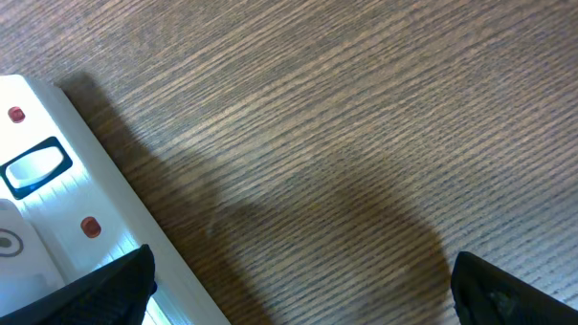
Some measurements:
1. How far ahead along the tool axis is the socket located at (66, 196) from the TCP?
Around 0.017 metres
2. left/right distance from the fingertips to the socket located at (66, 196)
Left: 0.081 metres
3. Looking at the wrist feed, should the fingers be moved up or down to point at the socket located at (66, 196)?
Up
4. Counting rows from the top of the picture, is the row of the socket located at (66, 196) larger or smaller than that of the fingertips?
Smaller
